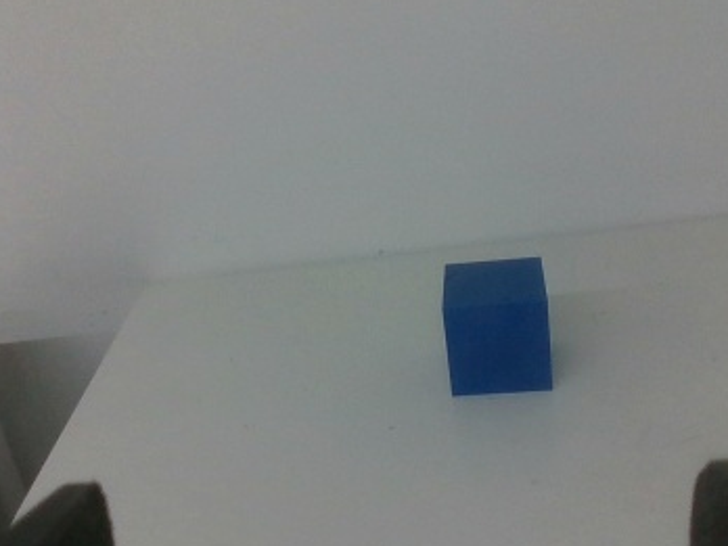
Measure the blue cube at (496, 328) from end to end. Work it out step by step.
Real span ≈ 6.6 cm
Endpoints: (492, 262), (500, 391)
Span in the image = √((500 - 492)² + (391 - 262)²) = 129 px
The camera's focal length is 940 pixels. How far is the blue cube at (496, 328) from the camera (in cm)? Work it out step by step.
Depth = focal length · real span / span in the image = 940 · 6.6 / 129 = 48.1 cm
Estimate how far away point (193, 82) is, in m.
0.613
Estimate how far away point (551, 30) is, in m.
0.588
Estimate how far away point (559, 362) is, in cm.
49.8
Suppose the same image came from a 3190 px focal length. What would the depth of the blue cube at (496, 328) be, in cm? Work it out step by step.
Depth = focal length · real span / span in the image = 3190 · 6.6 / 129 = 163.2 cm
